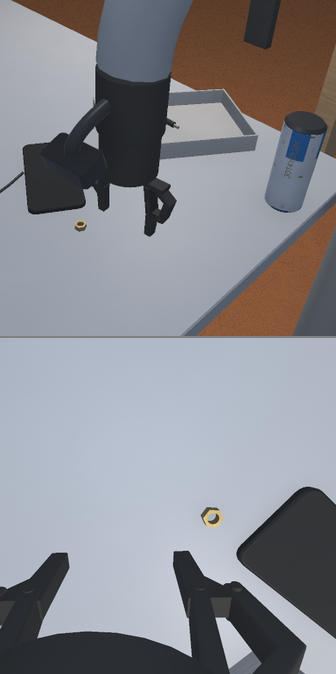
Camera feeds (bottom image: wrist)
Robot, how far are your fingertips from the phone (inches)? 5.9 inches
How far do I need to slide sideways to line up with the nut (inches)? 2.6 inches right
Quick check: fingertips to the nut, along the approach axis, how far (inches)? 1.6 inches
